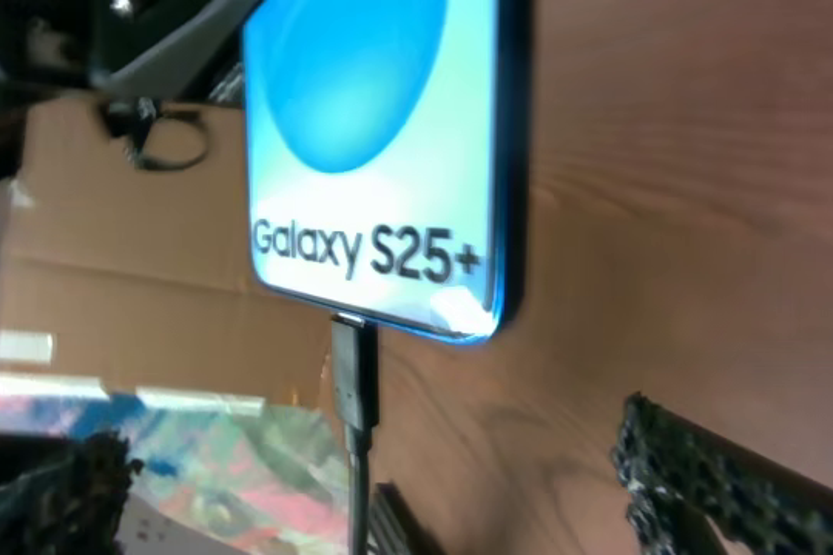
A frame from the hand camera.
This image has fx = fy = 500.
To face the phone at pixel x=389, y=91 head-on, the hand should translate 1 cm right and 6 cm up.
